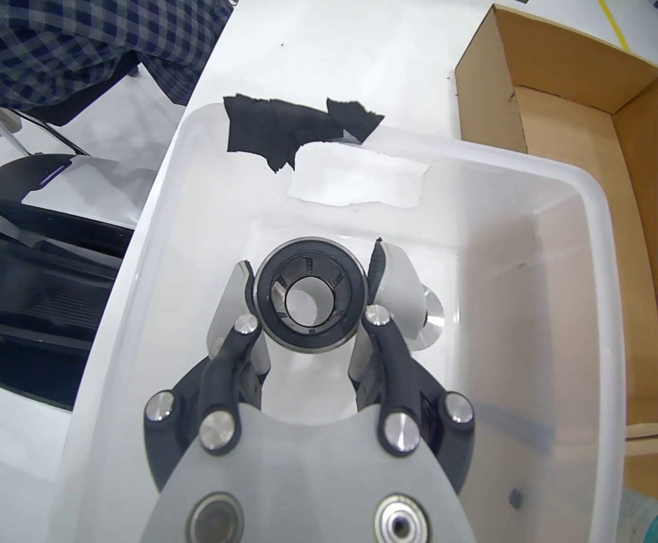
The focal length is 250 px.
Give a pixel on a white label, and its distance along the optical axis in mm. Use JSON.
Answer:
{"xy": [354, 177], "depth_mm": 131}

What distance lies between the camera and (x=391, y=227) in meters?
0.183

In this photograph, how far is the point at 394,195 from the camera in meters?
0.142

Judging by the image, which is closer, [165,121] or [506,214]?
[506,214]

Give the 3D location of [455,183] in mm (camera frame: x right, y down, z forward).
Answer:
(72, -42, 123)

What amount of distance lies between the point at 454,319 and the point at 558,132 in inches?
9.23

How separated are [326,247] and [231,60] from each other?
0.250 m

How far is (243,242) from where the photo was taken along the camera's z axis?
0.627 ft

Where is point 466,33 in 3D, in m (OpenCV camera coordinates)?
(0.177, -0.272, 0.260)

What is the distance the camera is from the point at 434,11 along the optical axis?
268 mm

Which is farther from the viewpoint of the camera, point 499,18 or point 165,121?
point 165,121

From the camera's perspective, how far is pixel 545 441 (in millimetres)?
105

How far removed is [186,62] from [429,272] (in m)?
0.393

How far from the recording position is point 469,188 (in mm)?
125

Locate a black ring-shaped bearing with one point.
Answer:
(349, 319)

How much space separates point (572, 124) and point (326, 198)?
0.983 feet

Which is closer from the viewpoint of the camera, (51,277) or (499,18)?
(499,18)

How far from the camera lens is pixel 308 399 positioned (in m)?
0.169

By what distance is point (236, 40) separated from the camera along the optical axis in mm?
244
